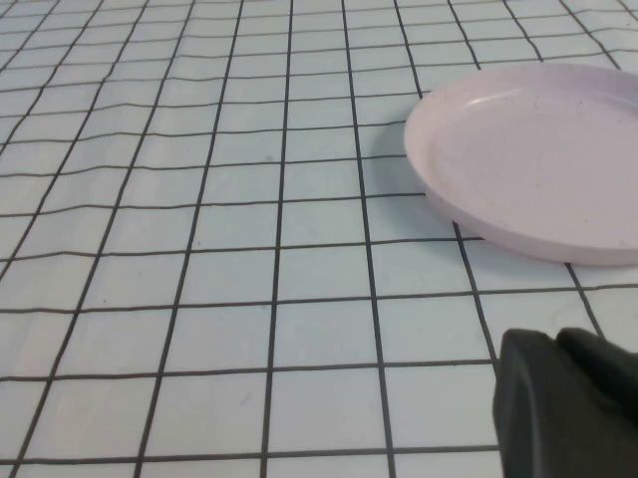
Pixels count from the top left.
Distance from point (548, 210) to point (383, 417) (meters)? Answer: 0.158
Is the camera closer to point (383, 417) than to point (548, 210)? Write 1 for yes and 0 for no. Answer: 1
From where this photo was taken, how far away is point (363, 235) (meters)? Answer: 0.331
how far away is point (375, 404) from the camera in this shot
Answer in meters. Answer: 0.251
Say which is more distant from the camera: point (76, 256) or point (144, 440). Answer: point (76, 256)
How far off is point (375, 404) from point (76, 256) (meters)? Answer: 0.188
